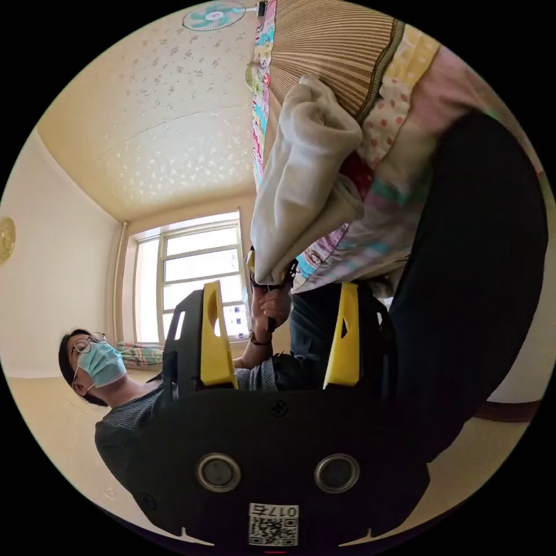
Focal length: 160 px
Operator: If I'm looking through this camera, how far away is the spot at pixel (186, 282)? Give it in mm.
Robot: about 1947 millimetres
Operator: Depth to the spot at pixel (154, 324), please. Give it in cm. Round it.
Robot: about 185 centimetres
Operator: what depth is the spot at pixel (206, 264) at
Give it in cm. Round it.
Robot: about 198 centimetres
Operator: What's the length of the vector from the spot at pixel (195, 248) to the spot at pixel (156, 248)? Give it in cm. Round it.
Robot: about 69 centimetres
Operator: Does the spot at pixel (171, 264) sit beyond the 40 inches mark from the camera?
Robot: yep
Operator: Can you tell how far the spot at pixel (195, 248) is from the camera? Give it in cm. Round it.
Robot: about 201 centimetres
